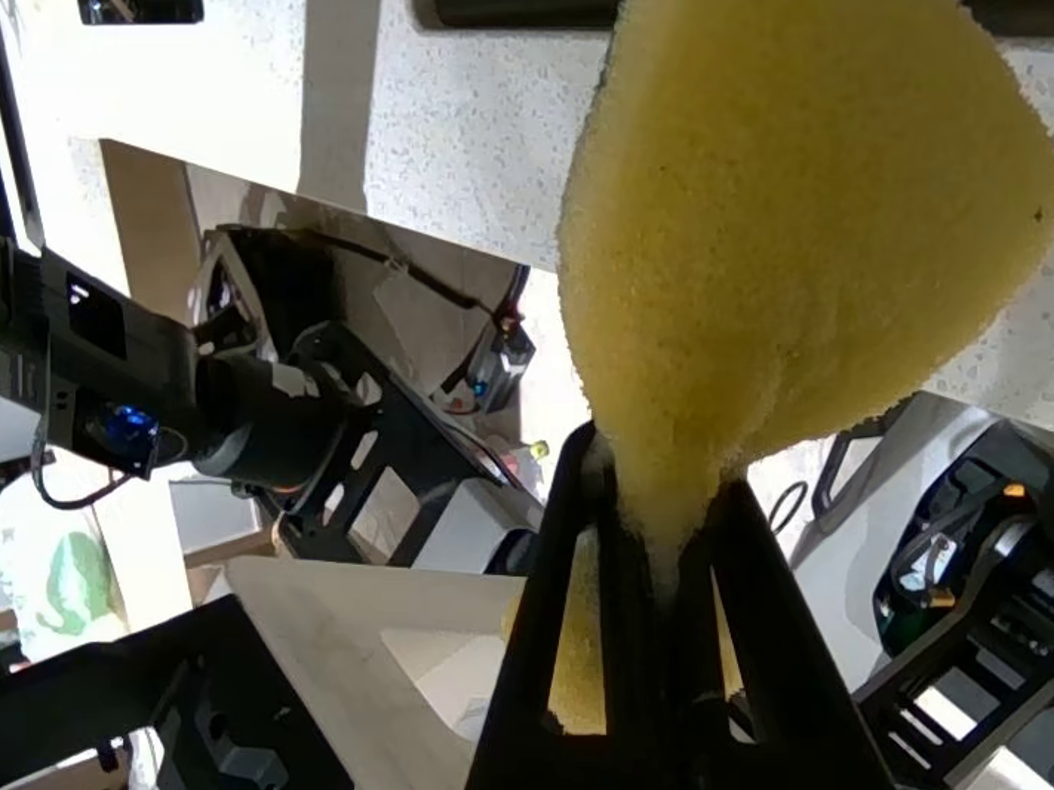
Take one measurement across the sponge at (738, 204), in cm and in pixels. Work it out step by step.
Actual span ≈ 5.2 cm
Edge pixels: (570, 346), (969, 12)
Span in pixels = √((969 - 570)² + (346 - 12)²) = 520 px
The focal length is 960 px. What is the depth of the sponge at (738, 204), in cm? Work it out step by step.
Distance from the camera = focal length × actual span / span in pixels = 960 × 5.2 / 520 = 9.6 cm
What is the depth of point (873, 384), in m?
0.10
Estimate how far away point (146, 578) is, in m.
1.41
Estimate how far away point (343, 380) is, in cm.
65.4
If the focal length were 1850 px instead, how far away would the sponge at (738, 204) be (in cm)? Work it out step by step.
Distance from the camera = focal length × actual span / span in pixels = 1850 × 5.2 / 520 = 18.5 cm
